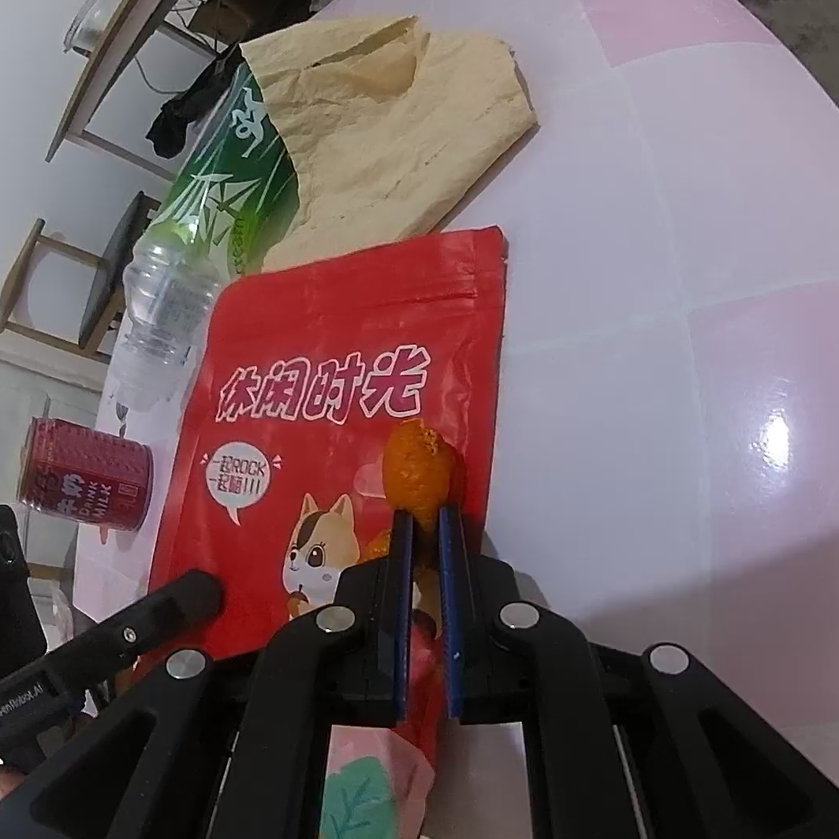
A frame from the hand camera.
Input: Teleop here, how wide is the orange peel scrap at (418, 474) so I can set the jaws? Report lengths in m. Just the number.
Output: 0.022
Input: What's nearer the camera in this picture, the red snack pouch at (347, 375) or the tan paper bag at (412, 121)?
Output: red snack pouch
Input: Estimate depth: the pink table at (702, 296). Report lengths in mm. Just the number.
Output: 103
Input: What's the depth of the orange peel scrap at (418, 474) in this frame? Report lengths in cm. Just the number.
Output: 12.0
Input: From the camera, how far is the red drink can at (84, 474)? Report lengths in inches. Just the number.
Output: 9.7
